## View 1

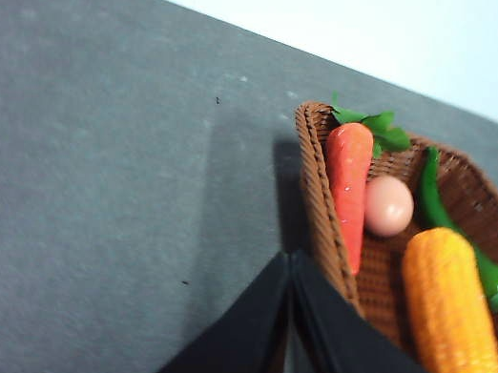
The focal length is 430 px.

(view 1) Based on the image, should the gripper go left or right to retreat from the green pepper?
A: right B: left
B
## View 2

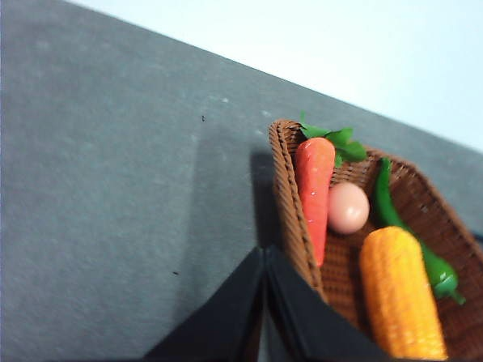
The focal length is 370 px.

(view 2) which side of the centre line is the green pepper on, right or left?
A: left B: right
B
